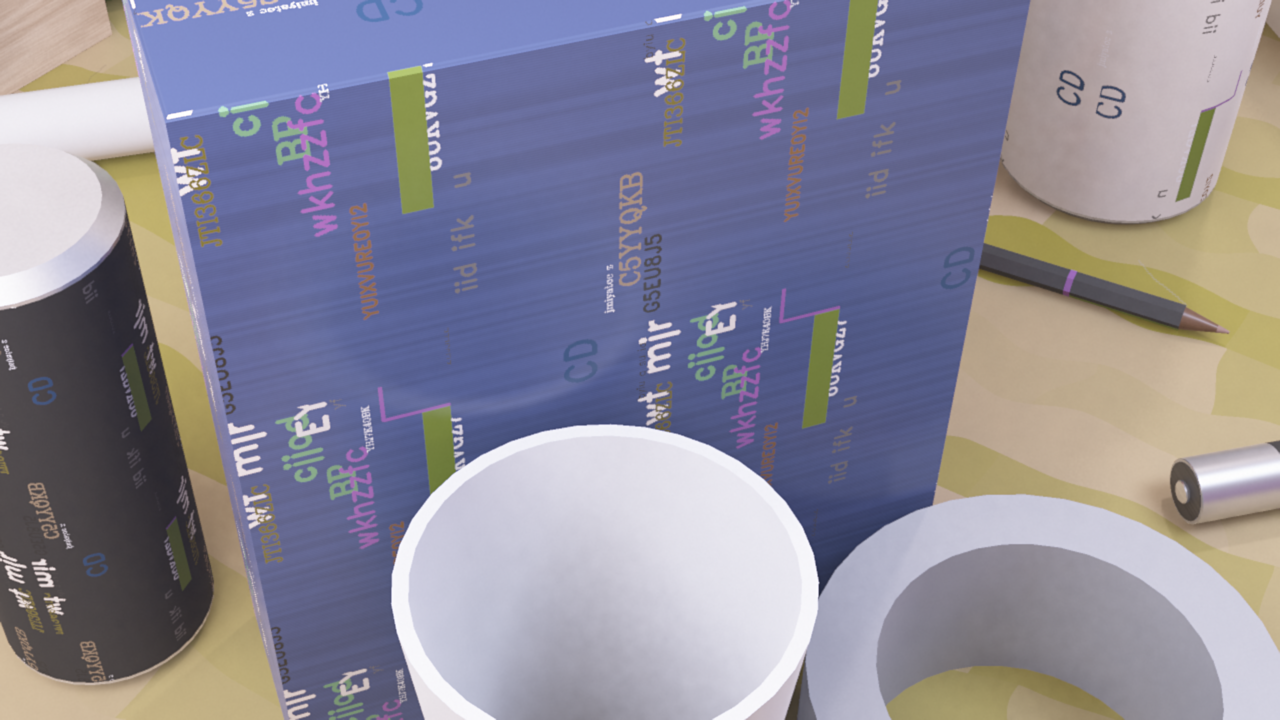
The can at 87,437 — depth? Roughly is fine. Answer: The camera is separated from the can at 87,437 by 391 mm.
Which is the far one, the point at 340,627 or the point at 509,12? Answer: Between the point at 340,627 and the point at 509,12, the one lying at greater depth is the point at 340,627.
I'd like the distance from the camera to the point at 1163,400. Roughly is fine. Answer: The camera's distance to the point at 1163,400 comes out to 528 mm.
